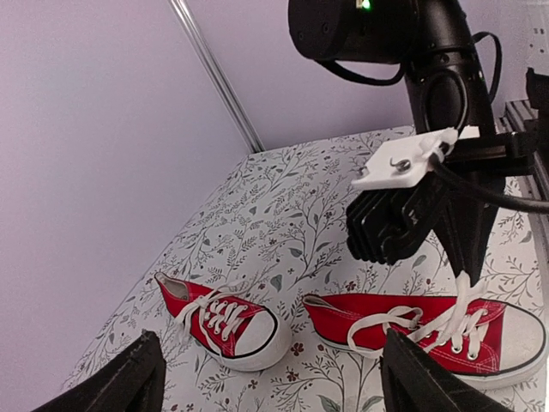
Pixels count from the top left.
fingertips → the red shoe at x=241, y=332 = 0.249 metres
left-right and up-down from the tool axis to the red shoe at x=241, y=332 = 0.037 metres to the left, then 0.188 metres down
